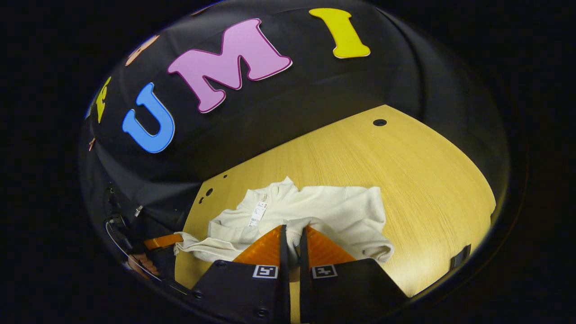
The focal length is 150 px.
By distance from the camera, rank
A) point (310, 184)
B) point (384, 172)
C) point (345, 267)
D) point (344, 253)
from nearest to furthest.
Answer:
point (345, 267) → point (344, 253) → point (384, 172) → point (310, 184)

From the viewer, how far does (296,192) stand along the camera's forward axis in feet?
1.271

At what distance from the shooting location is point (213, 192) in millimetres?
630

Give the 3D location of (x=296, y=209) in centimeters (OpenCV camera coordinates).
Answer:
(2.0, 12.5, 35.2)

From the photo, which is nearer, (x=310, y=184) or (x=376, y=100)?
(x=310, y=184)

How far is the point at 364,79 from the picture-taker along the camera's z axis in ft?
1.375

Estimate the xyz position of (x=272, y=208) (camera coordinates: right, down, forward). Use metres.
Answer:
(-0.048, 0.135, 0.388)

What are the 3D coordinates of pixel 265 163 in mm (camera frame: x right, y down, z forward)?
(-98, -13, 605)

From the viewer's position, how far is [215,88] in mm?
359

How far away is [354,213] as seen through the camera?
263 millimetres

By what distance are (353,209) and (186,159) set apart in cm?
69.9

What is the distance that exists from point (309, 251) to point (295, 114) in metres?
0.530

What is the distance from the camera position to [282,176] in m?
0.492

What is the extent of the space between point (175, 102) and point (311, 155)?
21.70 inches

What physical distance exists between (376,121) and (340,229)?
477 millimetres

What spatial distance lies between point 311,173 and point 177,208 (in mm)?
887

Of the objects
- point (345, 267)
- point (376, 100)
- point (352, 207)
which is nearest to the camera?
point (345, 267)

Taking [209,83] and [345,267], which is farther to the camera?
[209,83]

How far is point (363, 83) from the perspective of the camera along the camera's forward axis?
435 millimetres

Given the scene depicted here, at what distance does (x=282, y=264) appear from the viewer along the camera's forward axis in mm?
75

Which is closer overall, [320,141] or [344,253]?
[344,253]

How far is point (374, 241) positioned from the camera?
0.188 meters

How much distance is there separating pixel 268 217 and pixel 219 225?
0.181m
